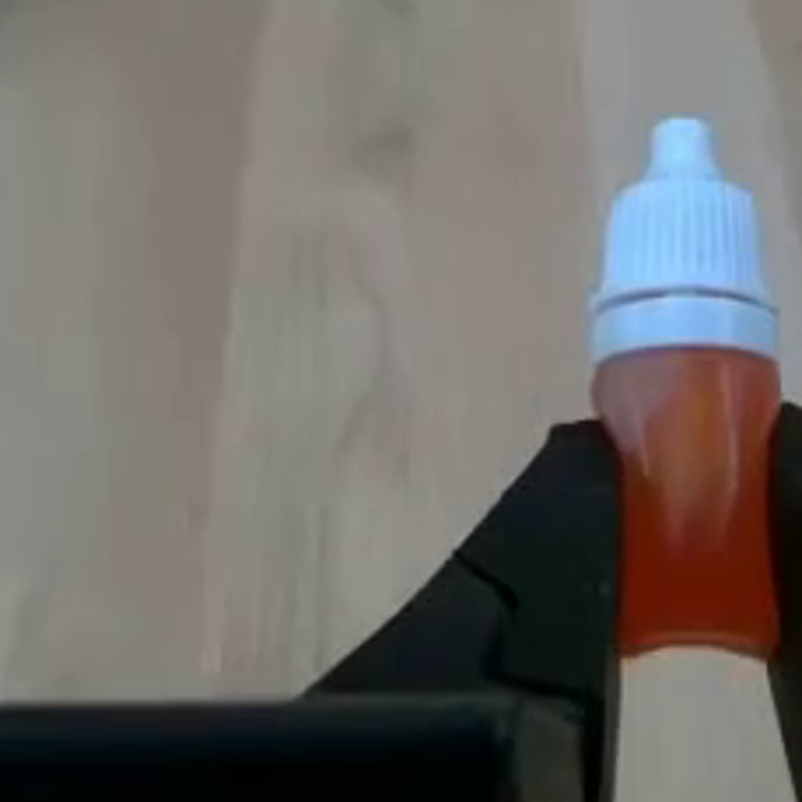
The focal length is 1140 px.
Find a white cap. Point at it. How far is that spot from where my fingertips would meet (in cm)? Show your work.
Where the fingertips would meet: at (671, 448), depth ≈ 11.0 cm
White cap: at (684, 292), depth ≈ 11.0 cm
Forward = object depth - fingertip depth = 11.0 - 11.0 = 0.0 cm
Right of the fingertips ≈ 0.1 cm
Down from the fingertips ≈ -1.5 cm
Straight-line distance = sqrt(forward^2 + right^2 + down^2) = sqrt(0.0^2 + 0.1^2 + (-1.5)^2) = 1.5 cm
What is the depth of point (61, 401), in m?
0.290
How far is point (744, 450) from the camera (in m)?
0.100
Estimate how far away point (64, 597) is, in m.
0.263
